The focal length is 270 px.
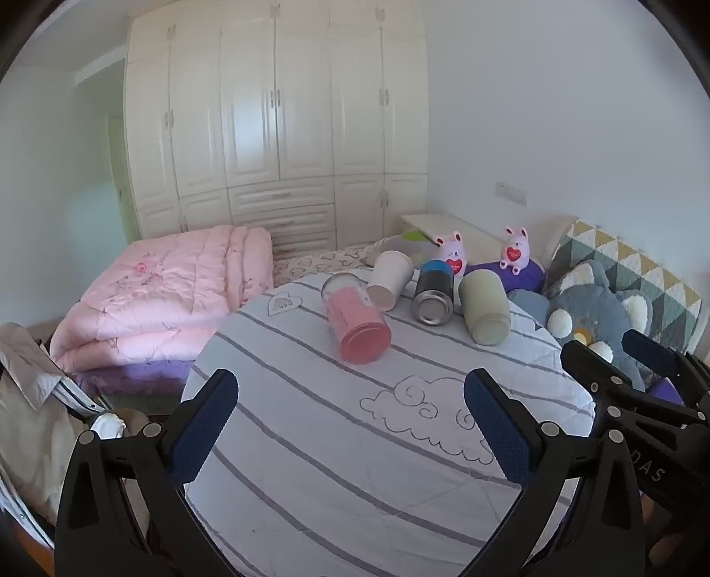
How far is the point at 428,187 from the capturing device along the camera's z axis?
207.6cm

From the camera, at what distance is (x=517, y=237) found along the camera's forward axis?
32.63 inches

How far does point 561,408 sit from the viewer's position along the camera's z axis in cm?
23.6

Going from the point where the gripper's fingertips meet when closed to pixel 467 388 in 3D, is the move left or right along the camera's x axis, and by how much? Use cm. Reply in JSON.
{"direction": "right", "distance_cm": 5.0}

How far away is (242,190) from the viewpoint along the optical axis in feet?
5.79

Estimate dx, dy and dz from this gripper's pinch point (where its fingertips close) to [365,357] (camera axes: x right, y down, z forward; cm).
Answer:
(2.2, 4.8, 21.1)

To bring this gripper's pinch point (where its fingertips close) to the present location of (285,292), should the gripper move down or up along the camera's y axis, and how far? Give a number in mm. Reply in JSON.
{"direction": "up", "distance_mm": 35}

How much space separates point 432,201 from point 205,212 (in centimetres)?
176.9

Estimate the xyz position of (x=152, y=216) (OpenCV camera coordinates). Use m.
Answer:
(-1.497, -0.575, 1.636)

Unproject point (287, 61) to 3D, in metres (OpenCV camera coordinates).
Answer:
(-0.428, -1.613, 1.363)

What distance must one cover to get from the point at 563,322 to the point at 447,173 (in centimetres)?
150.4

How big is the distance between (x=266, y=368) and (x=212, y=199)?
182.3 cm

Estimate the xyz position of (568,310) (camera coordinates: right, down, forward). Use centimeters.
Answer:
(67.8, 5.8, 64.3)

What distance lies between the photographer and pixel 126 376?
74.1 cm

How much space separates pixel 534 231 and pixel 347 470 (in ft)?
4.59

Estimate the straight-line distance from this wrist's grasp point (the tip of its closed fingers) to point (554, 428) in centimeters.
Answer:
9.6

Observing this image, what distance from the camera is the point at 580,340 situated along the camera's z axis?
57.6 cm

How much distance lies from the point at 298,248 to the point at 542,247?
1.67 meters

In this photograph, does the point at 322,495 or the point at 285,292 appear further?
the point at 285,292

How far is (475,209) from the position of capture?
5.161 ft

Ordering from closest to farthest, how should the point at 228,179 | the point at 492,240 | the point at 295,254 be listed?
the point at 492,240 → the point at 228,179 → the point at 295,254

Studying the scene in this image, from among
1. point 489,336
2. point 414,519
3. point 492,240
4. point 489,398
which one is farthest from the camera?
point 492,240

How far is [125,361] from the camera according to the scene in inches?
27.72

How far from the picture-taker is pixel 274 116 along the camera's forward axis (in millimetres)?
1573

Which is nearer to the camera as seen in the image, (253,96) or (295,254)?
(253,96)

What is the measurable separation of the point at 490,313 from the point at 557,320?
553mm

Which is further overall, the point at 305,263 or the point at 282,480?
the point at 305,263
